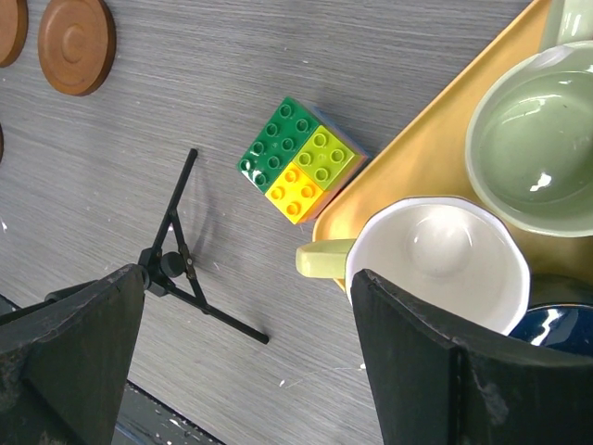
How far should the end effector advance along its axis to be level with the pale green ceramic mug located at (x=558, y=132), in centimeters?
Around 12.3 cm forward.
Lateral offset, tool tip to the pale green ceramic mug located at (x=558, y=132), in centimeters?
19.4 cm right to line up with the pale green ceramic mug located at (x=558, y=132).
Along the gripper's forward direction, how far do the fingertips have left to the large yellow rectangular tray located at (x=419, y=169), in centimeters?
13.8 cm along the approach axis.
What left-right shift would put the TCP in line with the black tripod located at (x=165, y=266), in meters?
For the black tripod located at (x=165, y=266): 0.070 m left.
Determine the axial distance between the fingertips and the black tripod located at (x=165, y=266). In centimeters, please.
Close to 10.6 cm.
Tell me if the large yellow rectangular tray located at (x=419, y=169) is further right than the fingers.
yes
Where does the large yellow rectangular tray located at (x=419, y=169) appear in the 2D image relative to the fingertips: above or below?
The large yellow rectangular tray located at (x=419, y=169) appears above the fingertips in the 2D image.
